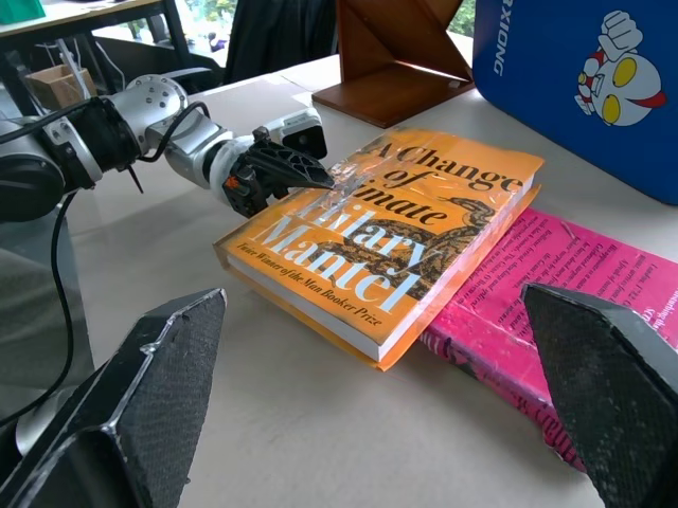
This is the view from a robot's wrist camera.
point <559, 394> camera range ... 9 cm
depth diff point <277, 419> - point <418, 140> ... -10 cm
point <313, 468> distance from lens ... 24 cm
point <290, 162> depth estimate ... 31 cm
